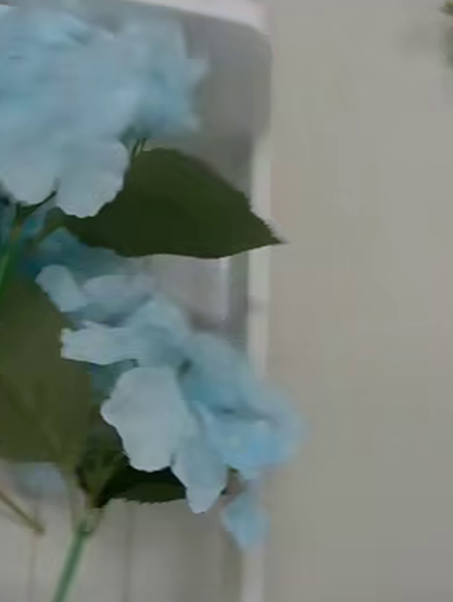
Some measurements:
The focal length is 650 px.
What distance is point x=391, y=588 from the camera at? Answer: About 0.398 meters.
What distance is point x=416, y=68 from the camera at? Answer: About 0.498 meters.
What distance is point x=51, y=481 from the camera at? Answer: About 0.344 meters.
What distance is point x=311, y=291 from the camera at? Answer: About 0.430 meters.
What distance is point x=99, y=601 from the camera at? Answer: About 0.338 meters.
